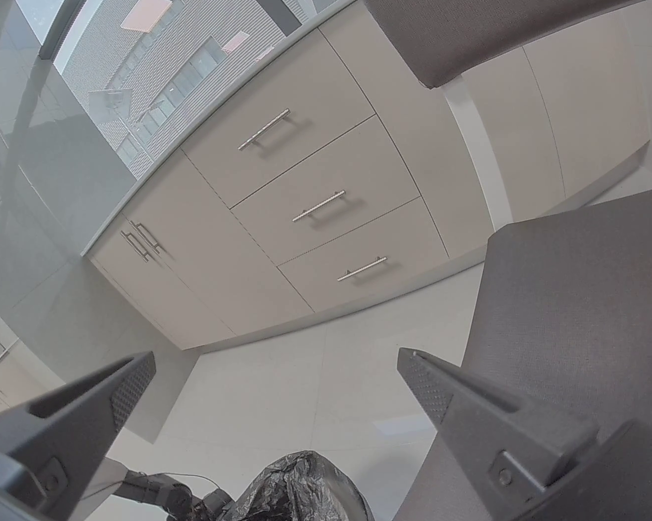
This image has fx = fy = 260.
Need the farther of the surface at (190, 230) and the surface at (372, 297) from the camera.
surface at (372, 297)
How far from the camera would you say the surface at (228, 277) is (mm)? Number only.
815
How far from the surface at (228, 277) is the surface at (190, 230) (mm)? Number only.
201
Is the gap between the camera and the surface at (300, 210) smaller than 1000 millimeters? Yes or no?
Yes
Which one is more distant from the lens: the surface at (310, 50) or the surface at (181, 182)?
surface at (181, 182)
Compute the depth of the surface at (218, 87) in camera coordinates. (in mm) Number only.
851
